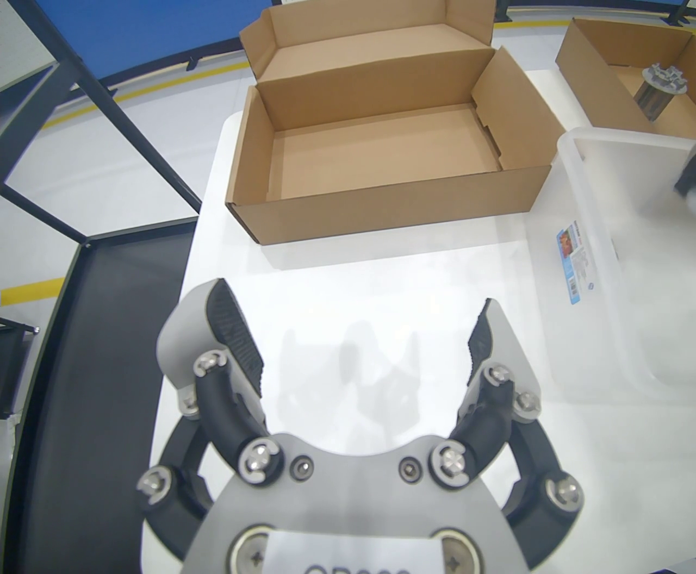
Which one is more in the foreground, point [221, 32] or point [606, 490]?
Point [606, 490].
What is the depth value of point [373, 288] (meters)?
0.255 m.
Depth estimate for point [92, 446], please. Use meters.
0.378 m.
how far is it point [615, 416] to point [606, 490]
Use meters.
0.056 m.
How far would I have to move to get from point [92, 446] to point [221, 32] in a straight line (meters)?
1.946 m.
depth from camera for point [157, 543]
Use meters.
0.191 m.
